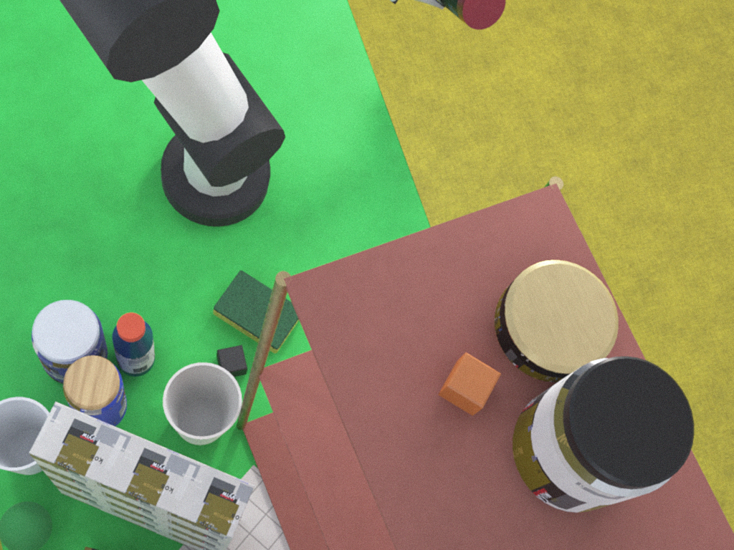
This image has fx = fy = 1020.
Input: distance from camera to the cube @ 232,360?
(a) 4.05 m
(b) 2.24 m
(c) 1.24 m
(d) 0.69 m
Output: c
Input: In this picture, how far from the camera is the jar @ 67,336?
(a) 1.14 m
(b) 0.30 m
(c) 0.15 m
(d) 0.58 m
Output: a
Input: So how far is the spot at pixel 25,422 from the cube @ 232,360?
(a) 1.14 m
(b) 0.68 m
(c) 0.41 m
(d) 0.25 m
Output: d
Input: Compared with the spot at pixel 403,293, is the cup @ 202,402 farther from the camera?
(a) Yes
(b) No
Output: a
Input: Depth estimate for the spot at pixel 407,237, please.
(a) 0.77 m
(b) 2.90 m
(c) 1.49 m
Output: a
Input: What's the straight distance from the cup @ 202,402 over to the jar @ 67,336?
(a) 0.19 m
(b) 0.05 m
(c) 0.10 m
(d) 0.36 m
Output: a
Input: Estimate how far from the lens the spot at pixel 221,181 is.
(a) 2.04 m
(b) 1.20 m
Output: b
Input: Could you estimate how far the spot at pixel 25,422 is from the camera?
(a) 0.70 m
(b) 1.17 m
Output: b
